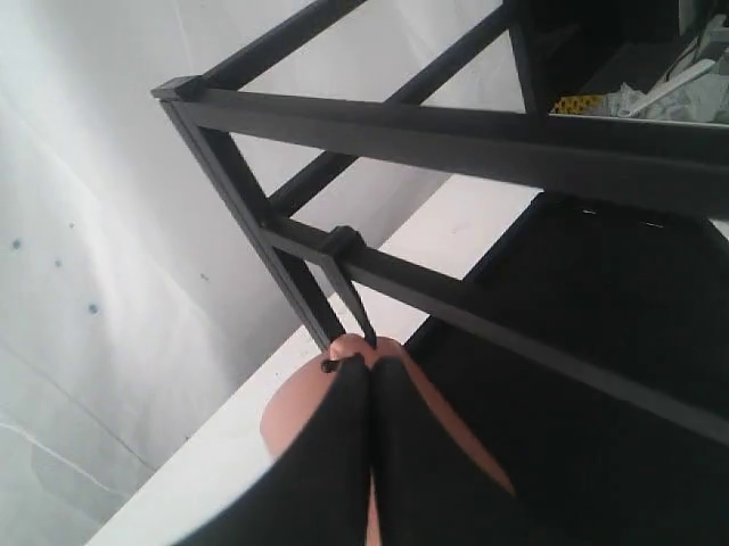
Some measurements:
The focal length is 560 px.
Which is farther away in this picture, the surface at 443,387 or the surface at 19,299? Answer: the surface at 19,299
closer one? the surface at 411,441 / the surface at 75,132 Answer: the surface at 411,441
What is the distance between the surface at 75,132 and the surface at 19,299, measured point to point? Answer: 17.7cm
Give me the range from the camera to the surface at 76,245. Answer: 58.3cm
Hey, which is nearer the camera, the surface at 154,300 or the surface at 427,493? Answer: the surface at 427,493
